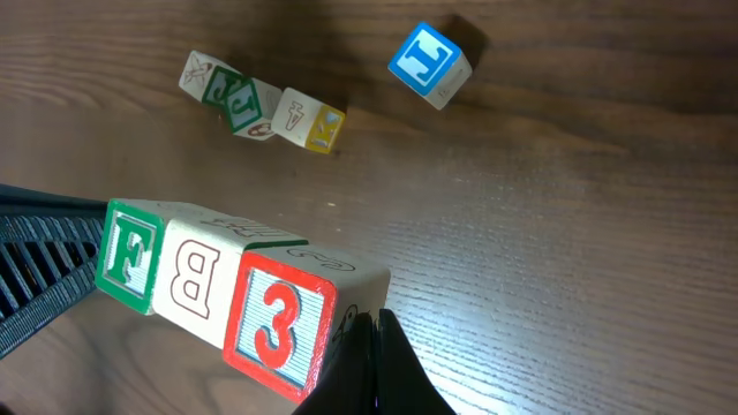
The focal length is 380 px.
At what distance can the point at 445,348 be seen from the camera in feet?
0.718

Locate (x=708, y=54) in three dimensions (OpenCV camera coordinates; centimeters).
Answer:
(15.4, -6.8, 16.6)

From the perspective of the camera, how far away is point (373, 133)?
9.46 inches

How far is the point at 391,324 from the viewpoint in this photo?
0.083 m

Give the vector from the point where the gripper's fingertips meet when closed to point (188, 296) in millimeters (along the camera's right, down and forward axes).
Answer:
(-47, -11, 4)

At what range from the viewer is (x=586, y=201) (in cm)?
18.7

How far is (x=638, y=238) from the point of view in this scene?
17.8 centimetres

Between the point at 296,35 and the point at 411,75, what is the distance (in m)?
0.115

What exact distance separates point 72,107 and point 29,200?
352mm

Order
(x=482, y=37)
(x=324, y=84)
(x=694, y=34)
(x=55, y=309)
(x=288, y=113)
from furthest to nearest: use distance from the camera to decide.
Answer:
(x=324, y=84), (x=288, y=113), (x=482, y=37), (x=694, y=34), (x=55, y=309)

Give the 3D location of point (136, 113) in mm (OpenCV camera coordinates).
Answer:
(-216, -87, 350)

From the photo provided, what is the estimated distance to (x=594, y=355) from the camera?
7.30 inches

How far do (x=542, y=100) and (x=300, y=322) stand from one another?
0.176 meters

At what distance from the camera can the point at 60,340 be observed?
0.408 meters

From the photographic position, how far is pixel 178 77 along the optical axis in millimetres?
324

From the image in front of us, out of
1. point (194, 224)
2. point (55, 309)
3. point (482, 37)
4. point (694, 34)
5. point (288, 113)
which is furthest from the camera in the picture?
point (288, 113)

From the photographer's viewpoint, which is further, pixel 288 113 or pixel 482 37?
pixel 288 113

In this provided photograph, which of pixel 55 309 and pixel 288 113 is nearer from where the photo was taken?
pixel 55 309

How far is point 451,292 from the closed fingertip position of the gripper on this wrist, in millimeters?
133

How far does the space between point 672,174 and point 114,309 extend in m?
0.449

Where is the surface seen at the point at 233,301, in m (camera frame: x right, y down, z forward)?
(-0.033, 0.024, 0.092)

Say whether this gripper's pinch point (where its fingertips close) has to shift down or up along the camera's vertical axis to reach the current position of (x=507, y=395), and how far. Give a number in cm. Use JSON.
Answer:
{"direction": "down", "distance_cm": 6.9}

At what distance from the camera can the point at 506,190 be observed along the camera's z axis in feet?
0.670

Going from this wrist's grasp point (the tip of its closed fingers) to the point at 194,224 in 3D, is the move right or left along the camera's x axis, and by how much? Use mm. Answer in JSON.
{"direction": "left", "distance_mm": 48}

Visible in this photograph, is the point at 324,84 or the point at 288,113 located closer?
the point at 288,113

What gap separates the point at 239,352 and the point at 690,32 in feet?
0.743

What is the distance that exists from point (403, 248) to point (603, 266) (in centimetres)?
10.6
